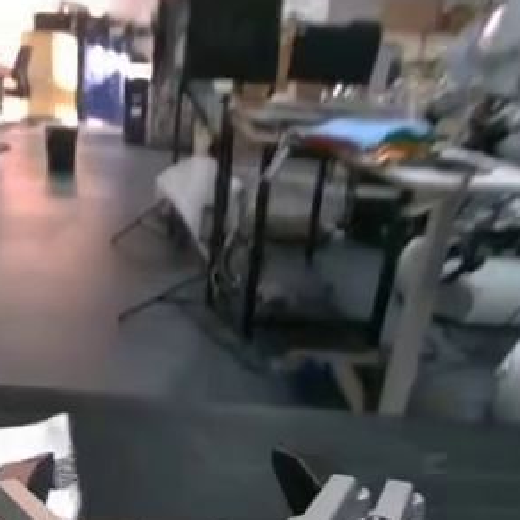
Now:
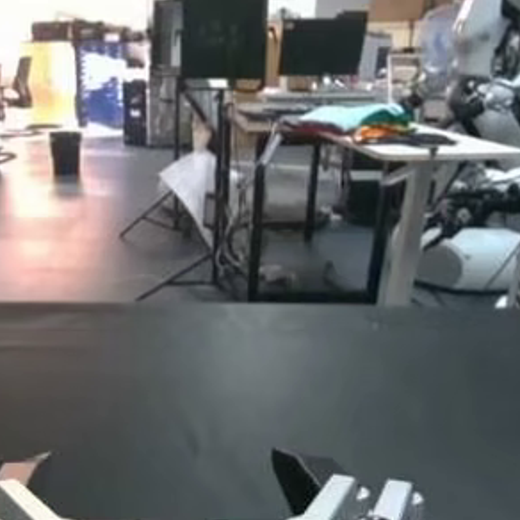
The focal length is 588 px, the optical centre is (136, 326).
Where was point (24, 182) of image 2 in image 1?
[16, 177]
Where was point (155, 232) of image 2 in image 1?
[149, 239]
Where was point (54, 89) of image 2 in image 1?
[54, 81]
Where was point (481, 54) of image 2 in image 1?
[508, 72]
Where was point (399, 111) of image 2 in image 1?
[422, 131]
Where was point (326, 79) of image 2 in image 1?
[338, 88]
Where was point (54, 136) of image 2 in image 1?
[50, 130]
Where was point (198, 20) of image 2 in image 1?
[205, 19]
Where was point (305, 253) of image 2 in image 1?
[305, 271]
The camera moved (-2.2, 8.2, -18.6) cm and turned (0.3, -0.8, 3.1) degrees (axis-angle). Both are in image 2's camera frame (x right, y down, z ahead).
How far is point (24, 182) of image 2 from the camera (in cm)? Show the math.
Same point in image 1: (16, 177)
Lens distortion: small
Corrected for the turn = (16, 177) rotated by (-0.3, 0.8, -3.1) degrees = (17, 187)
Shift in x = 17 − 24 = -7 px, too small to triangulate
Estimated depth ≈ 488.9 cm
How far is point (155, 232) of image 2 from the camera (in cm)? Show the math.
Same point in image 1: (149, 239)
Lens distortion: small
Corrected for the turn = (149, 239) rotated by (-0.3, 0.8, -3.1) degrees = (153, 241)
Shift in y = 241 − 232 = 9 px, too small to triangulate
Estimated depth ≈ 358.2 cm
